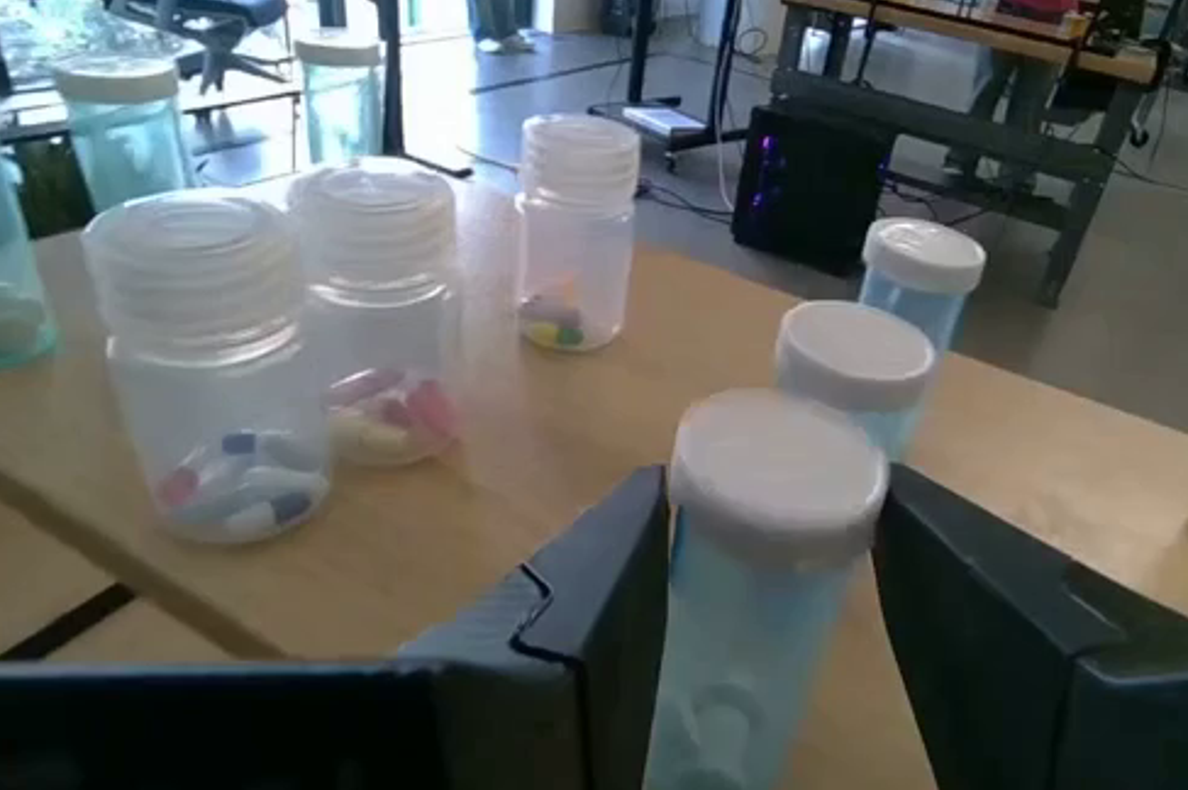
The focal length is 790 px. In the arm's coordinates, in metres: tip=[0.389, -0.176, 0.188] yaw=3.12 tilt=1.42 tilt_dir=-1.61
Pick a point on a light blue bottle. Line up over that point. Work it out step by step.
Light blue bottle: at (750, 559)
Spot straight below the gripper: (781, 494)
Error right in the image ≈ -0.007 m
Error up in the image ≈ -0.020 m
Image right, in the arm's axes = (cos(yaw), sin(yaw)) = (cos(3.12), sin(3.12)) = (-1.000, 0.022)
Image up, in the arm's axes = (-sin(yaw), cos(yaw)) = (-0.022, -1.000)
Move = error right × image right + error up × image up = -0.007 × (-1.000, 0.022) + (-0.020) × (-0.022, -1.000) = (0.007, 0.020) m
New position = tip + move = (0.389, -0.176) + (0.007, 0.020) = (0.396, -0.156) m
Distance to move = √(0.007² + 0.020²) = 0.021 m
Lined up before moving (within 0.02 m)? 0.021 ≥ 0.02, so no
